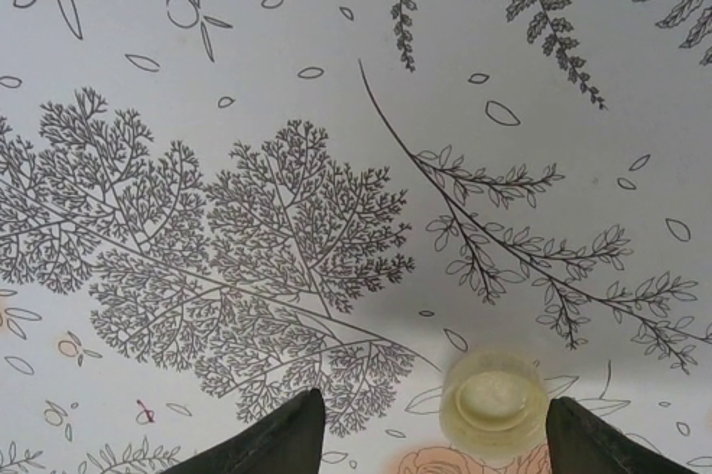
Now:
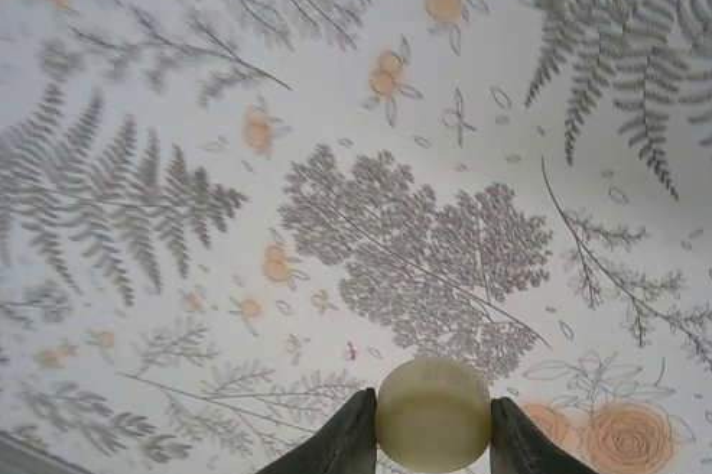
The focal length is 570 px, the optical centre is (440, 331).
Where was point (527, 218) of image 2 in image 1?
[359, 176]
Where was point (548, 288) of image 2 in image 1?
[415, 281]
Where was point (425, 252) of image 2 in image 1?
[208, 252]
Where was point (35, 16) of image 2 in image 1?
out of view
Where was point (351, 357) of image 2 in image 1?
[148, 420]
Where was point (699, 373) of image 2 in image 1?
[664, 373]
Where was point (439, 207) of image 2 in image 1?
[209, 176]
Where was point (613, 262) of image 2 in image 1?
[511, 227]
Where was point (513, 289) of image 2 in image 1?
[361, 291]
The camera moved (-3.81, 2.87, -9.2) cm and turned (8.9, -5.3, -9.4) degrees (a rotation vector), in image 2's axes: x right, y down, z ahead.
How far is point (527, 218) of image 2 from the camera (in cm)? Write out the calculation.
In image 1: (359, 176)
Lens distortion: small
Without the rotation = (359, 176) rotated by (-8.9, 5.3, 9.4) degrees = (432, 262)
Shift in x = 432 − 527 = -95 px
Pixels from centre = 432 − 440 = -8 px
Depth = (focal length × move right − pixels from centre × move ahead) ÷ shift = (570 × (-3.81) − (-8) × (-9.2)) ÷ (-95) = (-2171.7 − 73.6) ÷ (-95) = -2245.3 ÷ (-95) = 23.6 cm
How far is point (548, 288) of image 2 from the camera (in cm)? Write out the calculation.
In image 1: (415, 281)
Lens distortion: small
Without the rotation = (415, 281) rotated by (-8.9, 5.3, 9.4) degrees = (469, 370)
Shift in y = 370 − 288 = 82 px
Pixels from centre = 370 − 331 = 39 px
Depth = (focal length × move down − pixels from centre × move ahead) ÷ shift = (570 × 2.87 − 39 × (-9.2)) ÷ 82 = (1635.9 − (-358.8)) ÷ 82 = 1994.7 ÷ 82 = 24.3 cm
